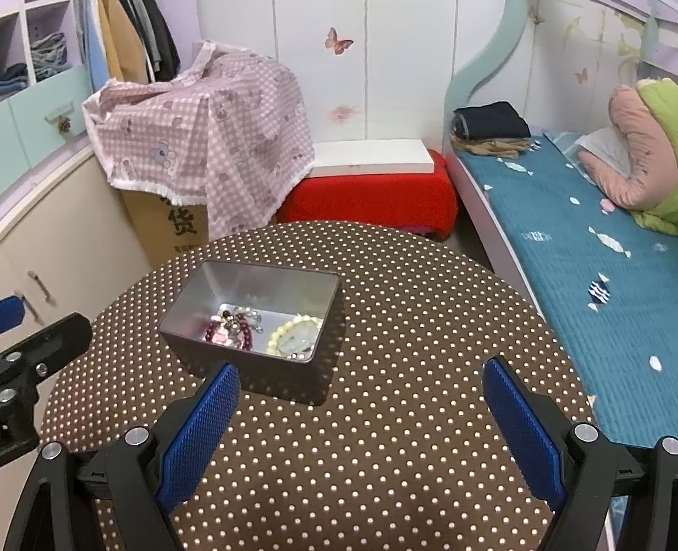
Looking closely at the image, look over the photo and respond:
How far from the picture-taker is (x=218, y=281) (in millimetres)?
343

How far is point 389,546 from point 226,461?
14.6 cm

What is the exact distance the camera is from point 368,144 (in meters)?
1.558

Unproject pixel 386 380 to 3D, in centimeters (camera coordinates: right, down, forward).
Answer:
(4.2, 9.4, 29.1)

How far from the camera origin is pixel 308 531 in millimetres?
197

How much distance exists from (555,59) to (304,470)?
1.890 metres

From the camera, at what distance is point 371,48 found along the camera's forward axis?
1287mm

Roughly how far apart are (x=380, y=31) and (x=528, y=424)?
1.622 m

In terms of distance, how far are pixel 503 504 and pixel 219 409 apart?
0.230 metres

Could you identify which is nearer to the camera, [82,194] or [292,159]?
[82,194]

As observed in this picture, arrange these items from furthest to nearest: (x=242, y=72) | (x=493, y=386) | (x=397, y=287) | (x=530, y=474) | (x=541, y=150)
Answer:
(x=541, y=150) > (x=242, y=72) > (x=397, y=287) > (x=493, y=386) > (x=530, y=474)

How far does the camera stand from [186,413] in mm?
80

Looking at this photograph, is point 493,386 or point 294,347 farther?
point 294,347

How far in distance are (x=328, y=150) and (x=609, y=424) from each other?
1497 millimetres

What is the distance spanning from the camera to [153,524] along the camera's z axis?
4.3 centimetres

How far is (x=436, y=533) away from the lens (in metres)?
0.186

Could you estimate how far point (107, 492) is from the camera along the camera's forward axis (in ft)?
0.171

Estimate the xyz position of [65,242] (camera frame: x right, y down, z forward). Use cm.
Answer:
(-79.9, -9.5, 75.0)

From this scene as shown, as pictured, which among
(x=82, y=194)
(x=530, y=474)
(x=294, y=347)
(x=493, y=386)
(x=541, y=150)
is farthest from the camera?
(x=541, y=150)

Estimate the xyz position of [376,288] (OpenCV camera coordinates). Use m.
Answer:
(0.042, 0.014, 0.376)

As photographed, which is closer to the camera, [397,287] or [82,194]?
[397,287]

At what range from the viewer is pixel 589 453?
5.3 cm

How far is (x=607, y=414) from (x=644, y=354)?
0.223 m
